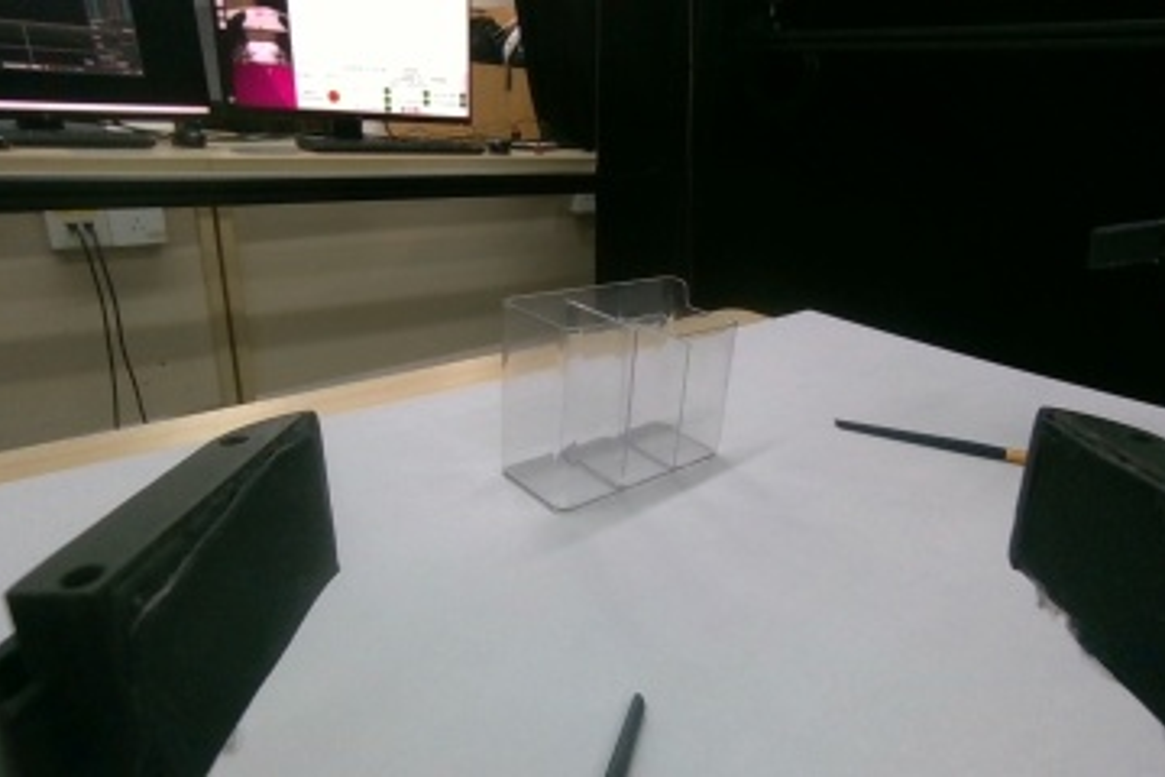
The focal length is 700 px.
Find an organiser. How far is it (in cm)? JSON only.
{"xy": [619, 354], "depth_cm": 35.3}
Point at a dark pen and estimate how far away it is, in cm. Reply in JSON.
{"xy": [622, 746], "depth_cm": 23.0}
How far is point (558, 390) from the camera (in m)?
0.347
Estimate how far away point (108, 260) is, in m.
1.234
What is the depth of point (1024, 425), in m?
0.512
